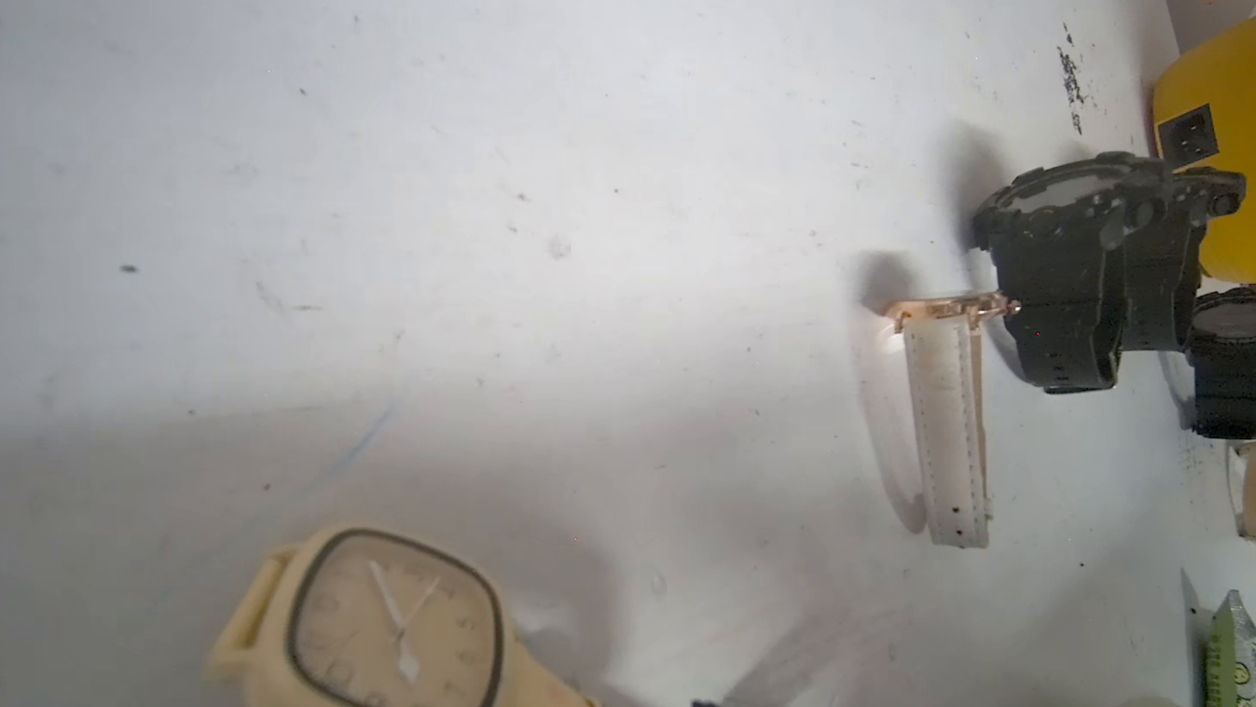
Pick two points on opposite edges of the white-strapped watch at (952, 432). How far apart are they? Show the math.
Physical size ≈ 6.5 cm
Opposite edges: (946, 298), (958, 547)
Size in pixels = √((958 - 946)² + (547 - 298)²) = 249 px
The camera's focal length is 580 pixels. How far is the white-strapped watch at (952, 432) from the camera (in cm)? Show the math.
Depth = focal length · physical size / size in pixels = 580 · 6.5 / 249 = 15.1 cm
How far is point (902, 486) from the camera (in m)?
0.172
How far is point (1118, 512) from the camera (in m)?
0.259
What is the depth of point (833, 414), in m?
0.159
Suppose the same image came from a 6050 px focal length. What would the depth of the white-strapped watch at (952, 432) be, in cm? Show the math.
Depth = focal length · physical size / size in pixels = 6050 · 6.5 / 249 = 157.9 cm
